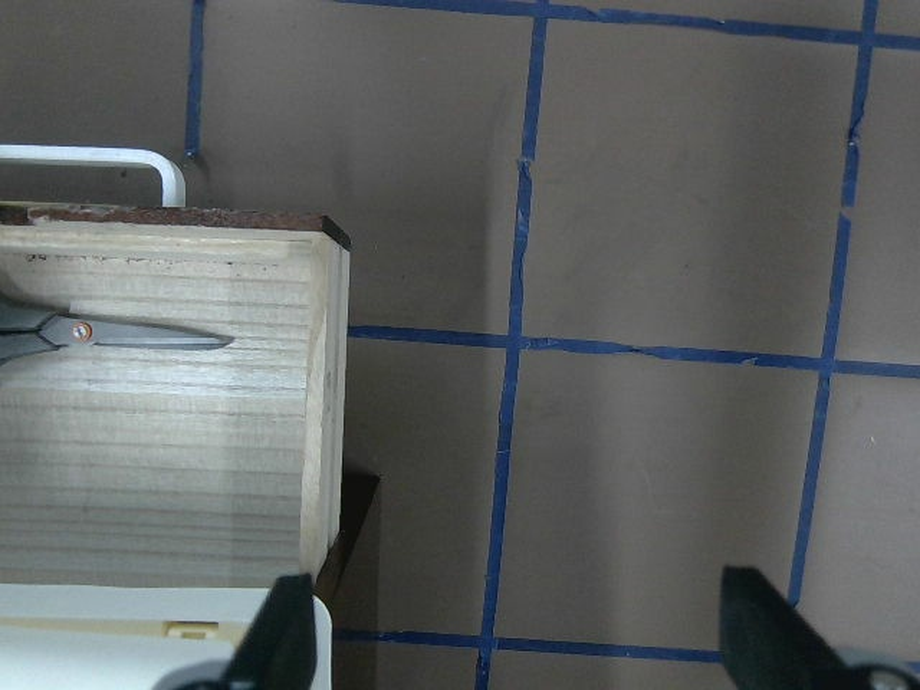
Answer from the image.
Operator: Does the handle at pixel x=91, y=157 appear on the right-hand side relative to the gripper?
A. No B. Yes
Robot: A. No
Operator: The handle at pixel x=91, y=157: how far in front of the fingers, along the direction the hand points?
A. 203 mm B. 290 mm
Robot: A. 203 mm
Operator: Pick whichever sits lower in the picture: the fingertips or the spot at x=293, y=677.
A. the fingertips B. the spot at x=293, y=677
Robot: B. the spot at x=293, y=677
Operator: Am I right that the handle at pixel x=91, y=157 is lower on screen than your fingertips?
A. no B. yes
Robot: A. no
